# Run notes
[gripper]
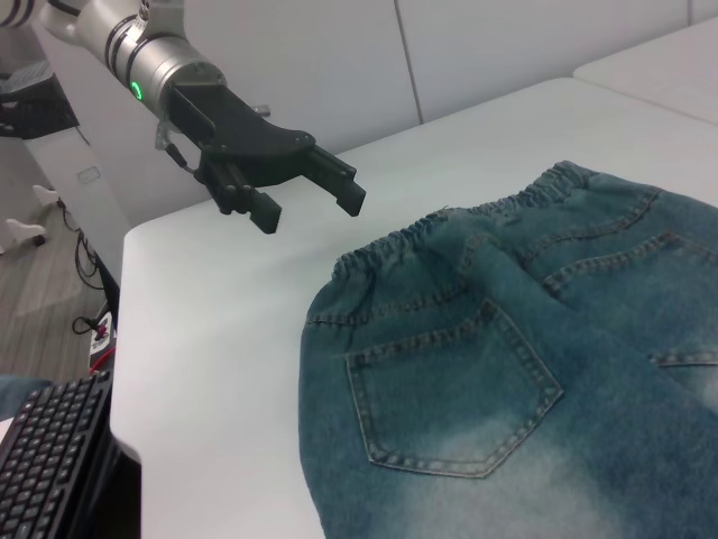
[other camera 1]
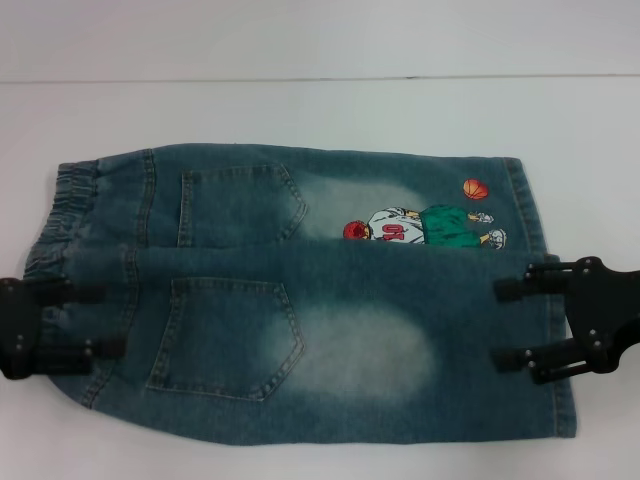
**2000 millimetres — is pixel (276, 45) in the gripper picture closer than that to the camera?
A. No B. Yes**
B. Yes

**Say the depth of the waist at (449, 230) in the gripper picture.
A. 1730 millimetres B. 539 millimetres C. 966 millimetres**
B. 539 millimetres

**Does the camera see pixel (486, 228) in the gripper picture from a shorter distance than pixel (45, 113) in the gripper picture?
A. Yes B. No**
A. Yes

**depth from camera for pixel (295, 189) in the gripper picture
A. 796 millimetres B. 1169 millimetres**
A. 796 millimetres

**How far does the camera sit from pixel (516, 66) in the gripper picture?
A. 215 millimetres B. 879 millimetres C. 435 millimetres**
B. 879 millimetres

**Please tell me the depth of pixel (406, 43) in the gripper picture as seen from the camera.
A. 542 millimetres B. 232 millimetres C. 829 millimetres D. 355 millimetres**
C. 829 millimetres

